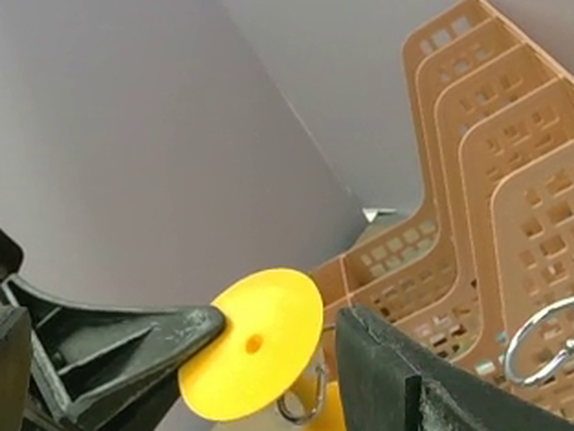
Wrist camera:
**Question:** How far does the spot at <138, 343> sit from the spot at <65, 307> in centimeters? A rough figure will do.
**Answer:** about 5 centimeters

**Question:** How far does the spot at <567, 290> sit from the spot at <176, 386> in centimeters? A rough figure will do.
**Answer:** about 29 centimeters

**Question:** How far does the spot at <334, 26> sit from the spot at <292, 265> in centimeters? A rough figure will do.
**Answer:** about 33 centimeters

